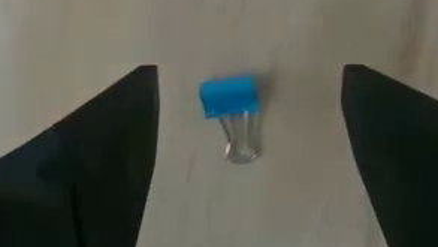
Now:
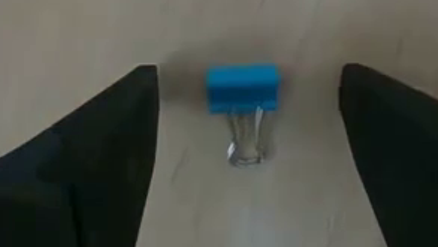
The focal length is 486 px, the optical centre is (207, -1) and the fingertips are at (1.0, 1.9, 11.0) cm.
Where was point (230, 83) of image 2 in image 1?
[219, 91]
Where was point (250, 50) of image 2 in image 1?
[233, 64]
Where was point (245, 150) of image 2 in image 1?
[240, 149]
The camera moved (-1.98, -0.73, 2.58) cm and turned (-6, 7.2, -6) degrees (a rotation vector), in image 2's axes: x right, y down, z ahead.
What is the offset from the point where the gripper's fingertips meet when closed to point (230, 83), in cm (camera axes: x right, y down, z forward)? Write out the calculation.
Match in image 1: (219, 91)
Lens distortion: small
Corrected for the turn = (219, 91) rotated by (6, -7.2, 6) degrees = (151, 37)
Parallax in x = 151 − 230 = -79 px
Pixels from centre = 151 − 207 = -56 px
Depth = (focal length × move right − pixels from centre × move ahead) ÷ parallax = (486 × (-1.98) − (-56) × 2.58) ÷ (-79) = (-962.28 − (-144.48)) ÷ (-79) = -817.8 ÷ (-79) = 10.4 cm
Right of the camera = (x − centre x) × depth ÷ focal length = (230 − 207) × 10.4 ÷ 486 = 0.5 cm
Down from the camera = (y − centre y) × depth ÷ focal length = (83 − (-1)) × 10.4 ÷ 486 = 1.8 cm
From the fingertips = (right, down, depth) − fingertips = (0.5, 1.8, 10.4) − (1.0, 1.9, 11.0) = (-0.5, -0.1, -0.6) cm
Would closing now pinch that exact spot? yes
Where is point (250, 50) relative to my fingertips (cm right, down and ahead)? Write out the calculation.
Match in image 1: (233, 64)
Lens distortion: small
Corrected for the turn = (233, 64) rotated by (6, -7.2, 6) degrees = (168, 12)
Parallax in x = 168 − 250 = -82 px
Pixels from centre = 168 − 207 = -39 px
Depth = (focal length × move right − pixels from centre × move ahead) ÷ parallax = (486 × (-1.98) − (-39) × 2.58) ÷ (-82) = (-962.28 − (-100.62)) ÷ (-82) = -861.66 ÷ (-82) = 10.5 cm
Right of the camera = (x − centre x) × depth ÷ focal length = (250 − 207) × 10.5 ÷ 486 = 0.9 cm
Down from the camera = (y − centre y) × depth ÷ focal length = (50 − (-1)) × 10.5 ÷ 486 = 1.1 cm
From the fingertips = (right, down, depth) − fingertips = (0.9, 1.1, 10.5) − (1.0, 1.9, 11.0) = (-0.1, -0.8, -0.5) cm
Would closing now pinch that exact spot? yes
